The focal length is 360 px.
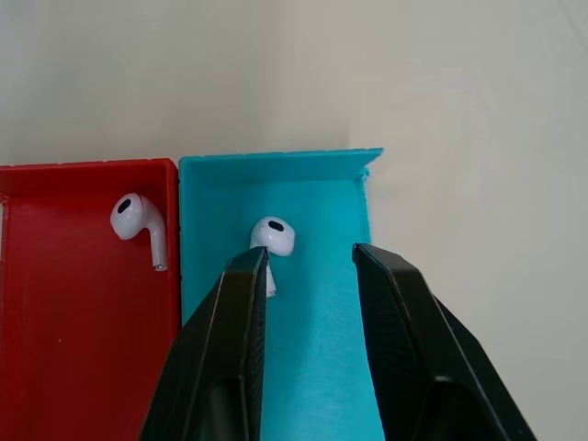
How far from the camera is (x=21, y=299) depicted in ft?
0.501

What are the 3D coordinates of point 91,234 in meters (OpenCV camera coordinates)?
(-0.087, 0.007, 0.157)

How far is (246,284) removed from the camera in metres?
0.074

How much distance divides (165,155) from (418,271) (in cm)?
13.1

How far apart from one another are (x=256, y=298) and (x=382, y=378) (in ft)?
0.101

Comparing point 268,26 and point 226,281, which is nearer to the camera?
point 226,281

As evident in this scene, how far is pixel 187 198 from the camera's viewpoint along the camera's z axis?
0.141 metres

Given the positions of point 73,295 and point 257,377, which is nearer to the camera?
point 257,377

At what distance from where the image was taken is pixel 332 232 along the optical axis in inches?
6.44

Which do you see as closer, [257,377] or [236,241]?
[257,377]

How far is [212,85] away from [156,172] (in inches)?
2.34

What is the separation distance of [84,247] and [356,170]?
4.87 inches

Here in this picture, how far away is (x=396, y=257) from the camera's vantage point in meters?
0.084

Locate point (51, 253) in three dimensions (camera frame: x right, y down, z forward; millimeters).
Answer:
(-104, 15, 156)

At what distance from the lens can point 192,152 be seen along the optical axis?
16.8 cm

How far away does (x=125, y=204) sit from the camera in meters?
0.143

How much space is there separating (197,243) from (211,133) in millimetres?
54

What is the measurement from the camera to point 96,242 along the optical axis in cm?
15.7

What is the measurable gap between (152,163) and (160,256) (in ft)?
0.123

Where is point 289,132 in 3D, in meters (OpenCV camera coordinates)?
(0.000, -0.041, 0.175)

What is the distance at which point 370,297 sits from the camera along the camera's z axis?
0.084m
